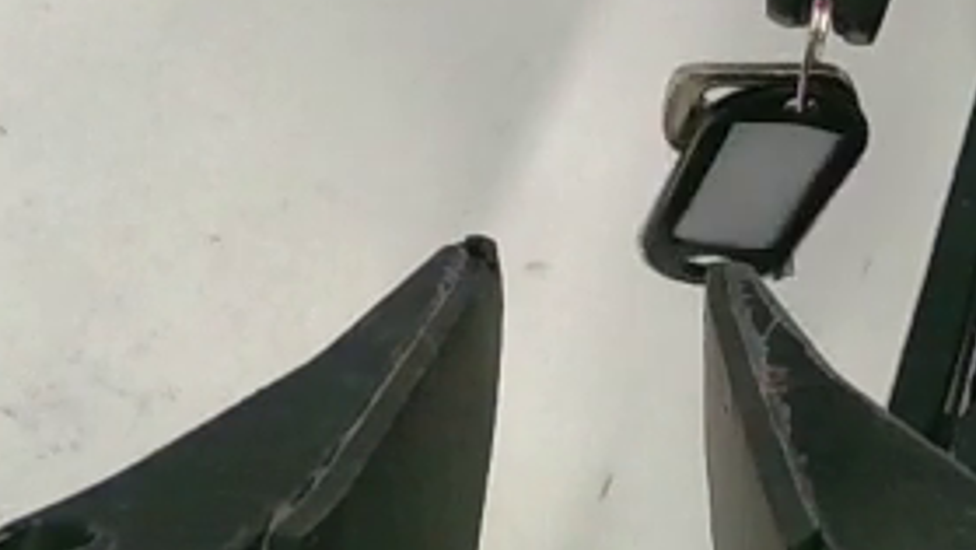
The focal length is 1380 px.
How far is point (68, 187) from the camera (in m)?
0.32
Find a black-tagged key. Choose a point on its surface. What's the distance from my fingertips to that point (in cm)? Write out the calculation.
Where the fingertips would meet: pixel (593, 286), depth ≈ 14.9 cm
Black-tagged key: pixel (767, 162), depth ≈ 17.5 cm
Forward = object depth − fingertip depth = 17.5 − 14.9 = 2.6 cm
Right of the fingertips ≈ 2.1 cm
Down from the fingertips ≈ -1.3 cm
Straight-line distance = √(forward² + right² + down²) = √(2.6² + 2.1² + (-1.3)²) = 3.6 cm
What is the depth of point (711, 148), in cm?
17.3
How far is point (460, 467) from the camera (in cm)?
12.0
